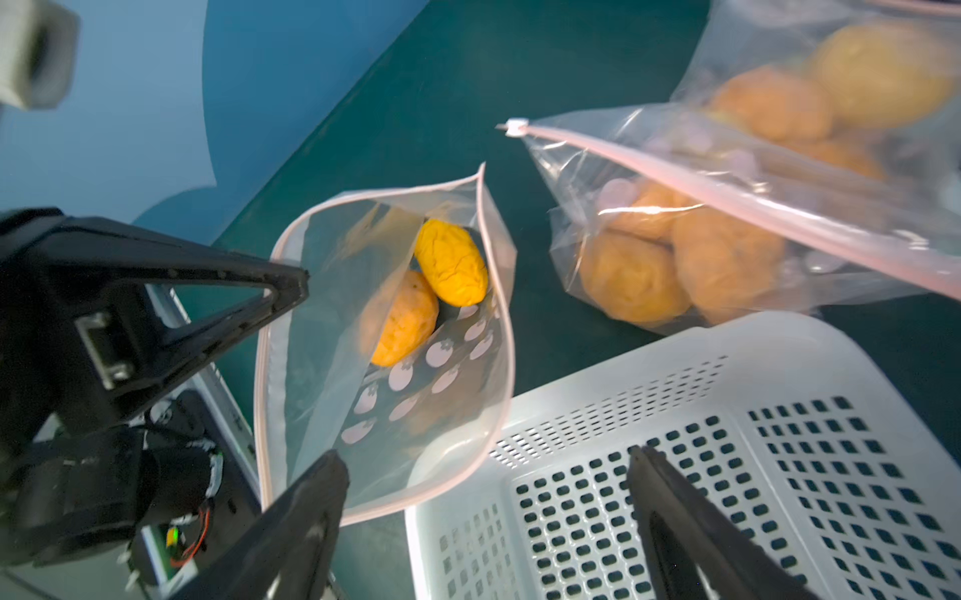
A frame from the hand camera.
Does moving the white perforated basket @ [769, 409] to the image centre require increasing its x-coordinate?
no
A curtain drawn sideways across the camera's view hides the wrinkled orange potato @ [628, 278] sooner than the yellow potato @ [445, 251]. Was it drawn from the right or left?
right
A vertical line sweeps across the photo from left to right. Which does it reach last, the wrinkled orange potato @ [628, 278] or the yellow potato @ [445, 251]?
the wrinkled orange potato
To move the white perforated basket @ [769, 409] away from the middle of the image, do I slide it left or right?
right
